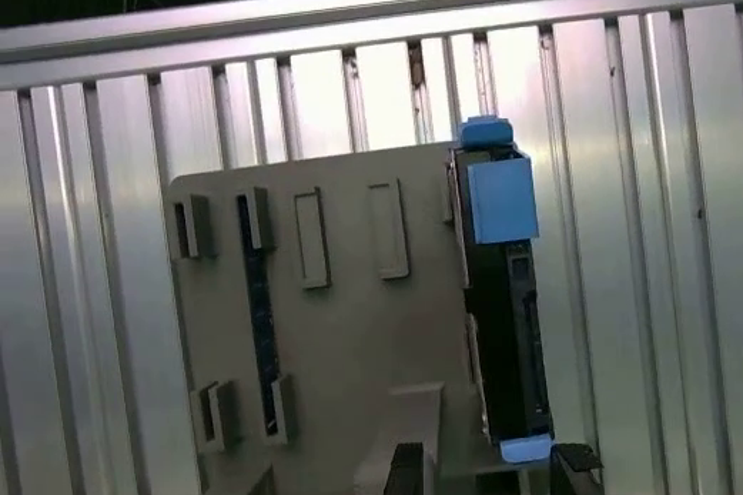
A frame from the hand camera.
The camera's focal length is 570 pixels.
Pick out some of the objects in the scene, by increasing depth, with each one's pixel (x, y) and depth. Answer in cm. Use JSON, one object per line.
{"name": "black and blue module", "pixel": [498, 221], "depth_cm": 18.3}
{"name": "dark blue circuit board", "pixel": [261, 317], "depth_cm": 32.2}

